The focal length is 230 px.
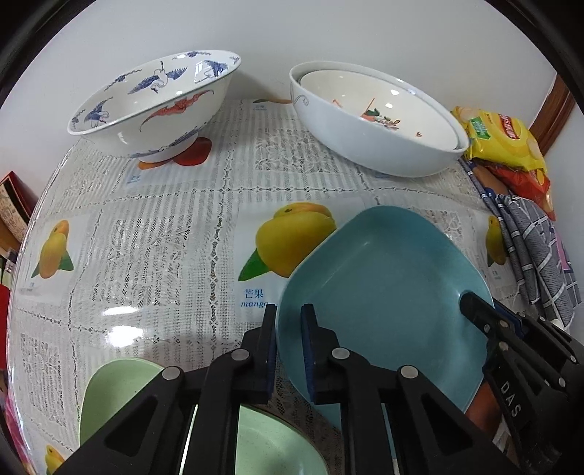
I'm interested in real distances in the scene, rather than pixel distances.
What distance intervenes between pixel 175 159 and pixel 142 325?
6.12 inches

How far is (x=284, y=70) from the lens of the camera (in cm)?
22.5

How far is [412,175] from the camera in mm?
175

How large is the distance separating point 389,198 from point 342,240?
0.272 ft

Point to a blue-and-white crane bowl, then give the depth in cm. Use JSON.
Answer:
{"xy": [153, 106], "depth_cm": 10.3}

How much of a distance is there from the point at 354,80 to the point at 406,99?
71 mm

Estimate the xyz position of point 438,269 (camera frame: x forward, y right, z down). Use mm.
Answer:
(140, 112, 11)

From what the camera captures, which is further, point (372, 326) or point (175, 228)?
point (175, 228)

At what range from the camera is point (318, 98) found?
0.133 metres

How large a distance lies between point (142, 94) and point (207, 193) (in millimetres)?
185

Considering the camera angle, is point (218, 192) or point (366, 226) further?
point (218, 192)

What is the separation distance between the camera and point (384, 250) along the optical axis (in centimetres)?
14.7

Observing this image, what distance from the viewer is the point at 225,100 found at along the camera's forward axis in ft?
0.808

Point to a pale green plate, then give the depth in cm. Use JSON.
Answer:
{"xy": [120, 394], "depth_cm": 8.5}

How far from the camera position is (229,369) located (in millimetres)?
68

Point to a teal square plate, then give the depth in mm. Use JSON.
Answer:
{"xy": [379, 295], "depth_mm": 136}

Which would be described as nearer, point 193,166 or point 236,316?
point 236,316

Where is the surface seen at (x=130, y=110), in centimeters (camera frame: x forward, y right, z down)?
(17.5, -18.8, -17.1)

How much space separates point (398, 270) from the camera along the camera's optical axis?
5.66 inches

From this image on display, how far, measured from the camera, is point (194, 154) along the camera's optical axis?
19.2 centimetres
